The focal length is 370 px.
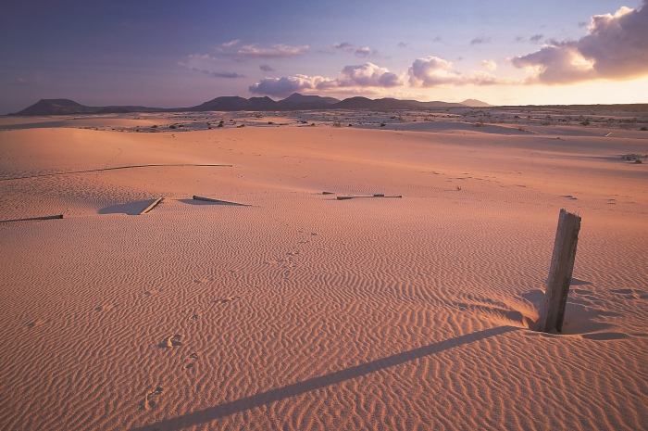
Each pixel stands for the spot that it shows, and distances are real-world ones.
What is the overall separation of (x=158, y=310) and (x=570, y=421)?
4.61m

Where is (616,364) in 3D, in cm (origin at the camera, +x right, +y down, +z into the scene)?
(292, 149, 369)

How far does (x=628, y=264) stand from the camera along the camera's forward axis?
6.40 meters

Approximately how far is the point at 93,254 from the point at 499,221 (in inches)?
355

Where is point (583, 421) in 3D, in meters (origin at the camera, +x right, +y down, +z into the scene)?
(2.17, 1.72, 3.09)

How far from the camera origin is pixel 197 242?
7449 millimetres

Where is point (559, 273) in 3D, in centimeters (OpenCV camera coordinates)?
(279, 69, 438)

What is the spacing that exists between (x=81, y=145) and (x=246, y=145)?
33.9ft

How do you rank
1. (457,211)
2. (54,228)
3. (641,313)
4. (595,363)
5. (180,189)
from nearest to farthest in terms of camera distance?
1. (595,363)
2. (641,313)
3. (54,228)
4. (457,211)
5. (180,189)

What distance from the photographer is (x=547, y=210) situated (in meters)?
11.0

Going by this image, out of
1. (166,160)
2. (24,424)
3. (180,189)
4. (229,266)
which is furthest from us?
(166,160)

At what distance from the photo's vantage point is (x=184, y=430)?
3061 millimetres

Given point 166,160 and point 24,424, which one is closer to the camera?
point 24,424

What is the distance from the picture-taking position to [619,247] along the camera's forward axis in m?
7.28

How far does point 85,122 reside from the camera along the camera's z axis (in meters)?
49.1

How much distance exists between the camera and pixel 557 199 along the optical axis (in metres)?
12.8

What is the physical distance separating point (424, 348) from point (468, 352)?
46 centimetres

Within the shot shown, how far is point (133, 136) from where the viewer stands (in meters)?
26.3

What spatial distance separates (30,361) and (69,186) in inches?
400

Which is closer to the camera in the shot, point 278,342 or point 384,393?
point 384,393

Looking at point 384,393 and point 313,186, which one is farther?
point 313,186

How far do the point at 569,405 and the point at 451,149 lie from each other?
2755 cm

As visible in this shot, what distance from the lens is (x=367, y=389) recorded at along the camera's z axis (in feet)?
11.4
